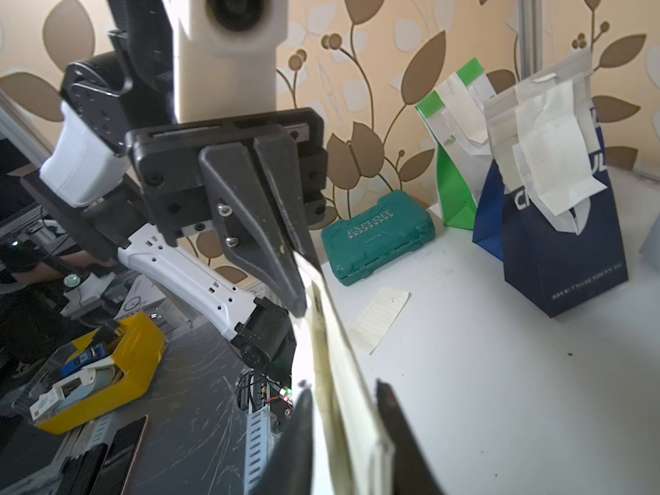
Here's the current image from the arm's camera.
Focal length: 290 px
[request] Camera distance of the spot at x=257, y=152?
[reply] 15.0 centimetres
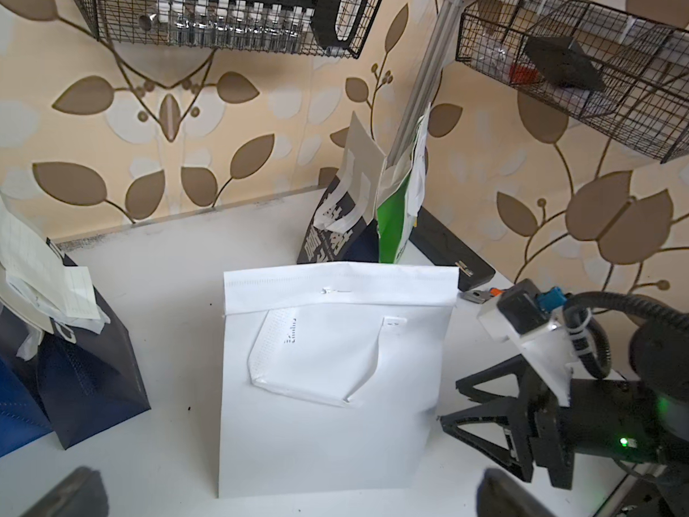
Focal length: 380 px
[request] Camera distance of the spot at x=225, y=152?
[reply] 71.5 centimetres
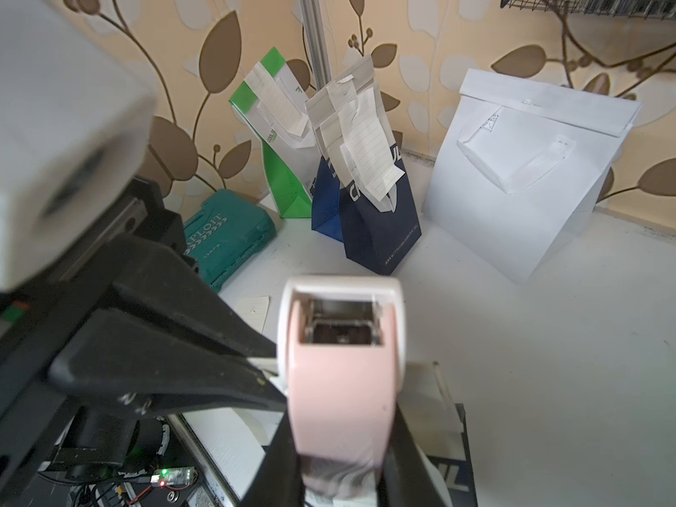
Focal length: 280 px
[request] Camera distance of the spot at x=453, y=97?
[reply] 60.1 centimetres
